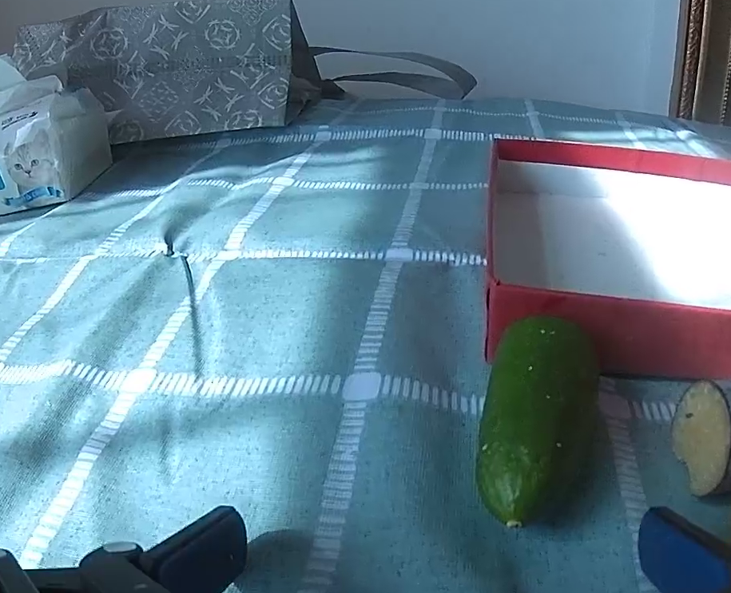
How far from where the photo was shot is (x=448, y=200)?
35.5 centimetres

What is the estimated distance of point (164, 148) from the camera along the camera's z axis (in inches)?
19.95

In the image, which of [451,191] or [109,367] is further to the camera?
[451,191]

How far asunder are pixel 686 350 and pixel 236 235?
0.235m

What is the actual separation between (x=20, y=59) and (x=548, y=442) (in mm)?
583

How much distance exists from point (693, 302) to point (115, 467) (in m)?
0.246

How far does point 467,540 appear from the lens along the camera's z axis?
148mm

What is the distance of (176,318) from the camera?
0.256m

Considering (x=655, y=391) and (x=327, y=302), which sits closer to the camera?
(x=655, y=391)

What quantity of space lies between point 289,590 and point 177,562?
4.6 centimetres

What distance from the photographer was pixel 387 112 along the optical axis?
55.3 cm

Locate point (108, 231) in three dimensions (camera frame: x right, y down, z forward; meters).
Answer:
(-0.163, -0.044, 0.352)

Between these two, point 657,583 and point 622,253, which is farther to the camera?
point 622,253

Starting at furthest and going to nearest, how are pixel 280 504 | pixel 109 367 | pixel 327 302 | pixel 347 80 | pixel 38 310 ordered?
pixel 347 80 > pixel 38 310 > pixel 327 302 > pixel 109 367 > pixel 280 504

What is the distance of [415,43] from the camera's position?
70.2 centimetres

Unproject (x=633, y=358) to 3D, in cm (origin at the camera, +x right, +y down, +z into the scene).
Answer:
(9.5, 2.1, 19.5)

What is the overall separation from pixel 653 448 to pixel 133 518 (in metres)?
0.167

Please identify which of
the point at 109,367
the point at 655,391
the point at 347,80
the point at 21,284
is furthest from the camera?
the point at 347,80

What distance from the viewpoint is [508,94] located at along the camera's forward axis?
0.706m

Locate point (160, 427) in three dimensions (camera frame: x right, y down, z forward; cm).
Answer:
(-7.3, 4.4, 19.7)

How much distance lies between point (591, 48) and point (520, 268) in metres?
0.526

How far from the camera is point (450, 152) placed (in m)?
0.437

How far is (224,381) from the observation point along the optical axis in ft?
0.710
